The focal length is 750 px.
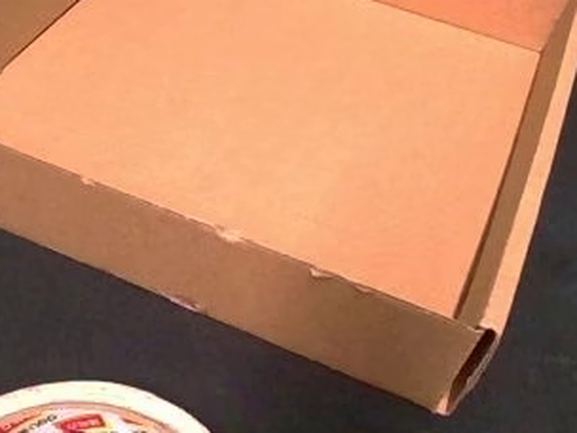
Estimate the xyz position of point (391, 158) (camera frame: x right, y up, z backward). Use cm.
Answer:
(3.7, 2.0, -27.7)

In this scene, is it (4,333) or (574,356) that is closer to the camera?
(4,333)

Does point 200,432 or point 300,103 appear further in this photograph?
point 300,103

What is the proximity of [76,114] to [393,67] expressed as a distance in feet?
0.42

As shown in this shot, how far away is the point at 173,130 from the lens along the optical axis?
0.27 m

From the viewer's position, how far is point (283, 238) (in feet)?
0.80

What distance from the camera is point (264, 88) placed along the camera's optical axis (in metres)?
0.30

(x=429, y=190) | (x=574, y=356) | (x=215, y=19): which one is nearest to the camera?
(x=574, y=356)

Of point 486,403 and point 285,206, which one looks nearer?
point 486,403

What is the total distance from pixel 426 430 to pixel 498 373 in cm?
3.1

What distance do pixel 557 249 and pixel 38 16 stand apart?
21.3 cm

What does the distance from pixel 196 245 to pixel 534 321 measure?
0.11 m

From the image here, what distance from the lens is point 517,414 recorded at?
20.9 cm

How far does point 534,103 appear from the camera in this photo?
285 mm

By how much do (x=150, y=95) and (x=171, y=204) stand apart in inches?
2.27

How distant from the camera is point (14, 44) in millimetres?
288

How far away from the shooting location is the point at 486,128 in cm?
29.7

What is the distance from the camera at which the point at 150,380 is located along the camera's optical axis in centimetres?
20.0

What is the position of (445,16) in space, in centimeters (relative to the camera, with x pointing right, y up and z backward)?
(6.7, 8.6, -34.4)

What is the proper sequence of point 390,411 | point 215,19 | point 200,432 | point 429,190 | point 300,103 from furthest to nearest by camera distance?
point 215,19
point 300,103
point 429,190
point 390,411
point 200,432

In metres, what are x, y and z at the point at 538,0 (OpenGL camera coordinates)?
(0.101, 0.087, -0.326)

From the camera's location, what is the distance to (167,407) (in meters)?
0.18
